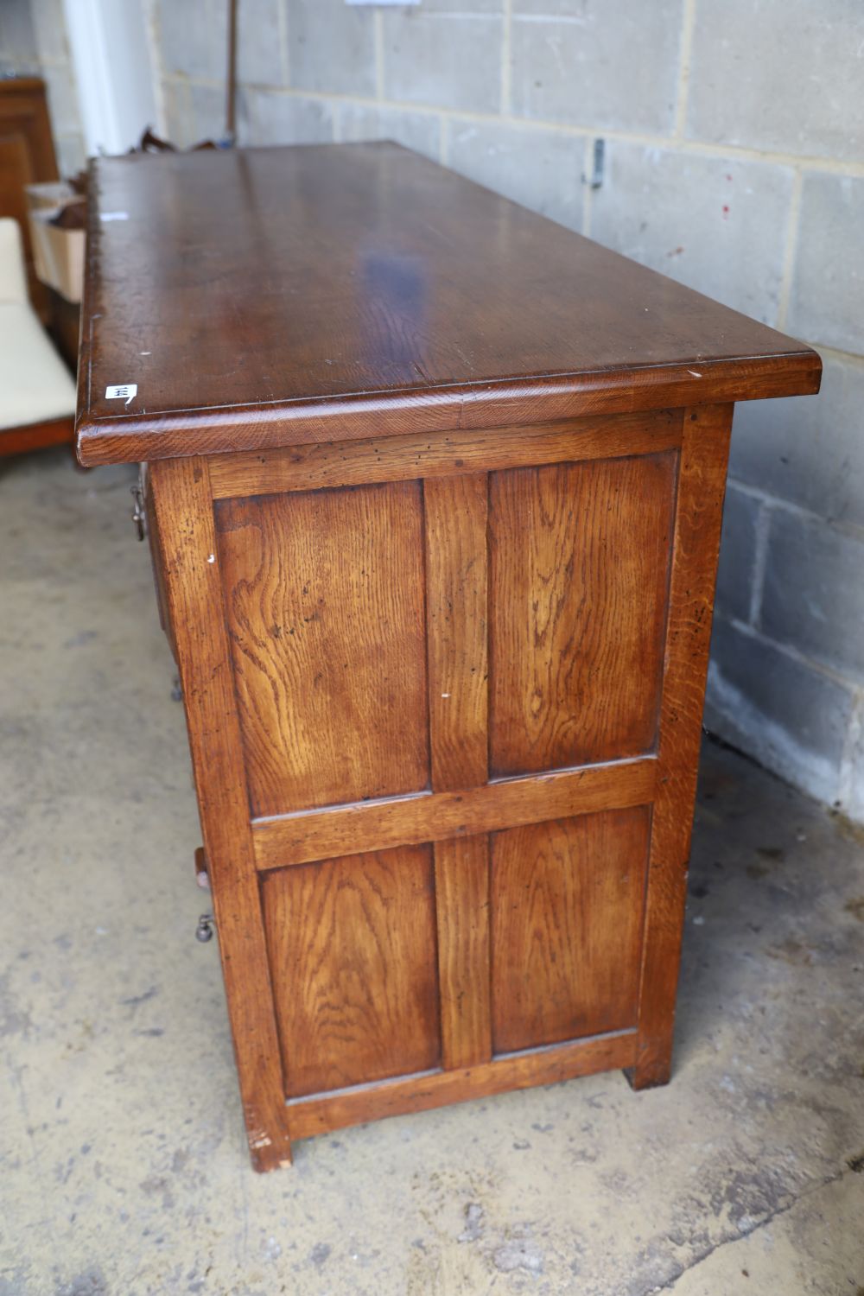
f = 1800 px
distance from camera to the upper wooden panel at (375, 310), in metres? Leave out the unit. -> 1.889
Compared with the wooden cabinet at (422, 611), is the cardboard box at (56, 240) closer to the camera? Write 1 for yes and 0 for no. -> 0
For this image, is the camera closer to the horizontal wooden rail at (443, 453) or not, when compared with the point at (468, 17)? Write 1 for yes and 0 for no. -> 1
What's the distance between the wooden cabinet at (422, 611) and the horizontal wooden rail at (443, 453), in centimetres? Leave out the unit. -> 16.8
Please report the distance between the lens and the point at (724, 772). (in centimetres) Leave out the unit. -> 266.0
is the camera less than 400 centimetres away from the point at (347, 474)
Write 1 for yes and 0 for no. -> 1
